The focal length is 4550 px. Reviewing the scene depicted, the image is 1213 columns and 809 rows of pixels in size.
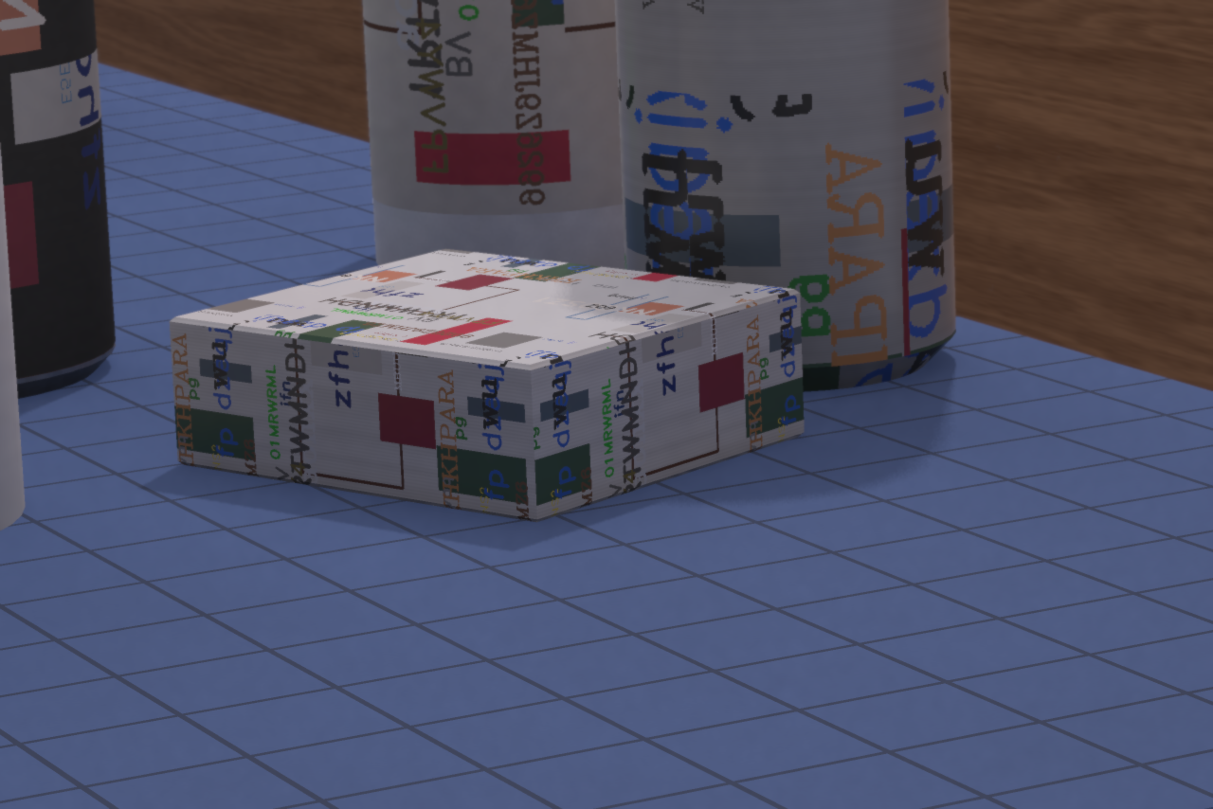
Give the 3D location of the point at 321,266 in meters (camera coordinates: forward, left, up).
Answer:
(1.029, 0.064, 0.031)

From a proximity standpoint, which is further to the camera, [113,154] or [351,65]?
[351,65]

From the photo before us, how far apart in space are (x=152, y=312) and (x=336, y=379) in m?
0.183

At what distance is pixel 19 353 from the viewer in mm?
897

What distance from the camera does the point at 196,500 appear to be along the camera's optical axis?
0.813 m

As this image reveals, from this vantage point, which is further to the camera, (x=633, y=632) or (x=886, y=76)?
(x=886, y=76)

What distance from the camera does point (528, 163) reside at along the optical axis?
3.271ft

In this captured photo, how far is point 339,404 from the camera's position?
2.661 feet

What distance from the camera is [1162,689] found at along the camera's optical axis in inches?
26.50

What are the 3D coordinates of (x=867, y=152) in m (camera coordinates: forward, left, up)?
(0.869, -0.050, 0.048)

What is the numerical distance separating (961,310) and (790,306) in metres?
0.625

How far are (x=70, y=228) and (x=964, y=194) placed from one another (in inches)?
23.05

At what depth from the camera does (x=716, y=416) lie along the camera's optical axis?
0.823 m

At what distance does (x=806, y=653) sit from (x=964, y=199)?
0.757m

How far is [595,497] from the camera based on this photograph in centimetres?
79.8

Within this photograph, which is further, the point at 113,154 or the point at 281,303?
the point at 113,154

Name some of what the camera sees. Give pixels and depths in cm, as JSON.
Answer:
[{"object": "box", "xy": [488, 381], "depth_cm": 78.7}]

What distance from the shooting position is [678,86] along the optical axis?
0.870 metres
